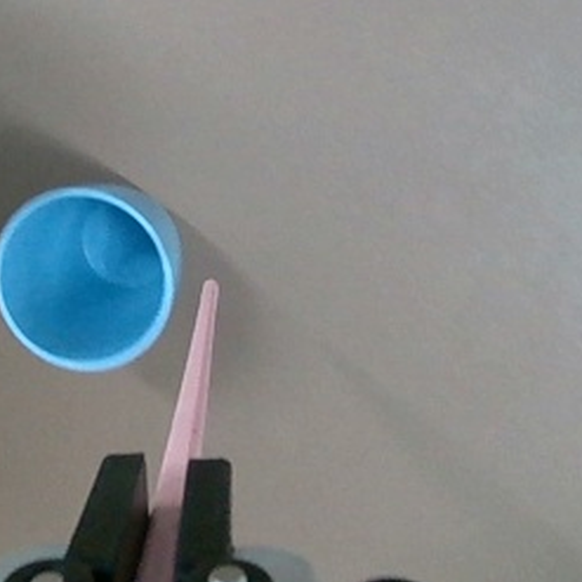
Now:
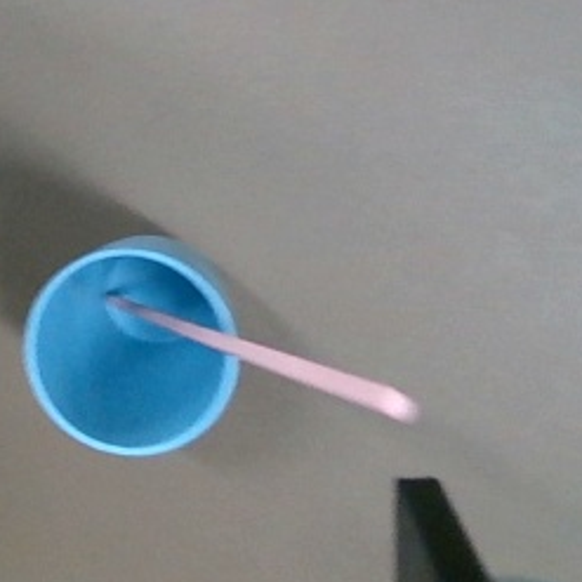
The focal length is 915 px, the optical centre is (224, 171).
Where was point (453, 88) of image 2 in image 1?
[390, 56]
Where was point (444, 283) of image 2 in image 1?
[381, 233]
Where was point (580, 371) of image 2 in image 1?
[506, 314]
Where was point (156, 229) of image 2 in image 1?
[124, 182]
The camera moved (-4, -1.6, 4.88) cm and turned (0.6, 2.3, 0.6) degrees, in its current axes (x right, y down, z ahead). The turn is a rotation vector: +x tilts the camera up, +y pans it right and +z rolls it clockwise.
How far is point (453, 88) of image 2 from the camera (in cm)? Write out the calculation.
Same point in image 1: (390, 56)
Lens distortion: small
With the camera's turn undone = (390, 56) rotated by (-0.6, -2.3, -0.6) degrees = (351, 65)
Parallax in x = 351 - 453 = -102 px
Pixels from centre = 351 - 224 = 127 px
Depth = (focal length * move right - pixels from centre * move ahead) / parallax = (915 * (-4) - 127 * 4.88) / (-102) = (-3660 - 619.76) / (-102) = -4279.76 / (-102) = 42.0 cm
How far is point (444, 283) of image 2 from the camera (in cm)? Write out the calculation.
Same point in image 1: (381, 233)
Lens distortion: small
With the camera's turn undone = (381, 233) rotated by (-0.6, -2.3, -0.6) degrees = (344, 241)
Parallax in x = 344 - 444 = -100 px
Pixels from centre = 344 - 224 = 120 px
Depth = (focal length * move right - pixels from centre * move ahead) / parallax = (915 * (-4) - 120 * 4.88) / (-100) = (-3660 - 585.6) / (-100) = -4245.6 / (-100) = 42.5 cm
